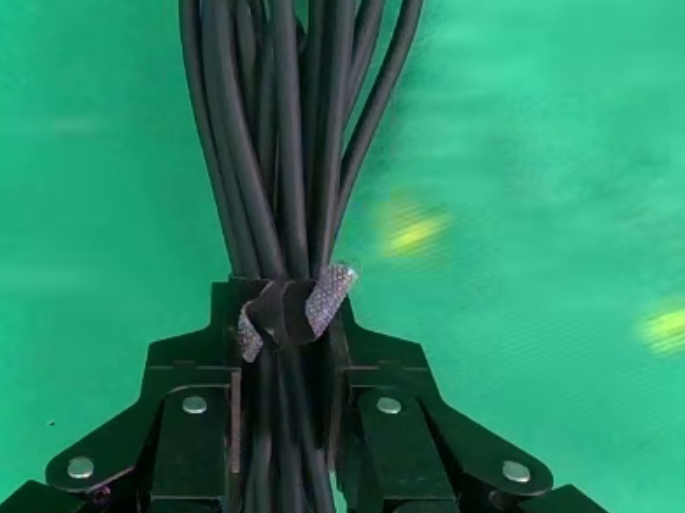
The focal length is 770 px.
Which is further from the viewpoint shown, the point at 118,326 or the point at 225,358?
the point at 118,326

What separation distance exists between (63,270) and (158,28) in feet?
0.203

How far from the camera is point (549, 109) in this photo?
0.601ft

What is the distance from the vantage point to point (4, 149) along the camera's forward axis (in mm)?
173

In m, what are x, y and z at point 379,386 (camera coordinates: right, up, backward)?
(0.006, -0.022, -0.129)

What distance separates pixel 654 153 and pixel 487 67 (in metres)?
0.043

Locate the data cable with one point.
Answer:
[289, 56]

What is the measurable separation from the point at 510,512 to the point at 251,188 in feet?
0.242

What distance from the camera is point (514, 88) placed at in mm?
182

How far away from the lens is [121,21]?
0.549ft

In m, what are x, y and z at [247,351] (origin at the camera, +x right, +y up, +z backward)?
(-0.018, -0.018, -0.141)

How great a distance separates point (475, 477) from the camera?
10.9cm

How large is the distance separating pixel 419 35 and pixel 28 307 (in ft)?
0.374

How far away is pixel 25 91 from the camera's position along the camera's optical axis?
6.70 inches

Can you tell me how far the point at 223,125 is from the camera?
14.4 centimetres

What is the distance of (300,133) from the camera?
5.83 inches
